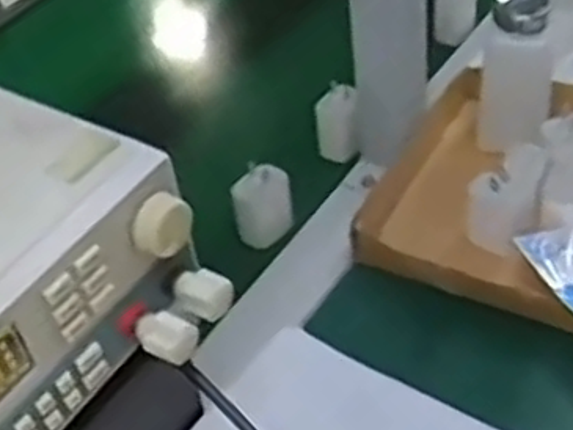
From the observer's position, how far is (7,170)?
1.519ft

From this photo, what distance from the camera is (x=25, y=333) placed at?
0.428 m

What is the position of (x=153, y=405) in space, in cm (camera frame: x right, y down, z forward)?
(-7.8, 11.3, 58.4)

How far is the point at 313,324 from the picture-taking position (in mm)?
628

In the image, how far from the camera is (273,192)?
697mm

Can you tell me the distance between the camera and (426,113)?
0.733 meters

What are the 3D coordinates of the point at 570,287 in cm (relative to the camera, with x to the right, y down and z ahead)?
(18.5, 4.7, 60.7)

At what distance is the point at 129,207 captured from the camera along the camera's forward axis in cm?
46.1

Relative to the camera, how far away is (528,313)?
0.618 metres

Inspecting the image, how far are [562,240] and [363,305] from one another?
0.467 ft

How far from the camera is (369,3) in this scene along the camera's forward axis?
0.657 m

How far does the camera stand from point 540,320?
61.6 centimetres

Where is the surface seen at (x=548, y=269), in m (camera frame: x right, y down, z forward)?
(0.172, 0.035, 0.617)

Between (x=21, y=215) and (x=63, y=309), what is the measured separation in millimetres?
45
